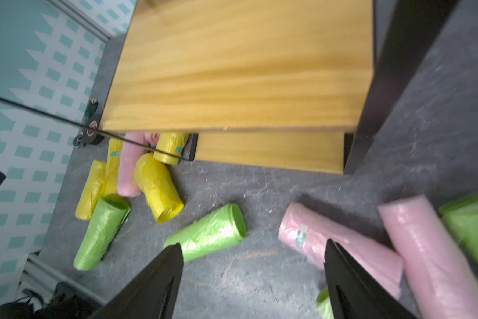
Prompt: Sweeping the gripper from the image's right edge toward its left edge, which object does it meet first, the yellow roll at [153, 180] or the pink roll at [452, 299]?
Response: The pink roll

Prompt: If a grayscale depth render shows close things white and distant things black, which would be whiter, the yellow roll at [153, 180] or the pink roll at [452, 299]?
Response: The pink roll

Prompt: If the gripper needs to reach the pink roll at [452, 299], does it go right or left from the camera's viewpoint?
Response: Right

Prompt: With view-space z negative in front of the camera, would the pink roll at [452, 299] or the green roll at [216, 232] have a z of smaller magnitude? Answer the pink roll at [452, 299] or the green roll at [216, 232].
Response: The pink roll

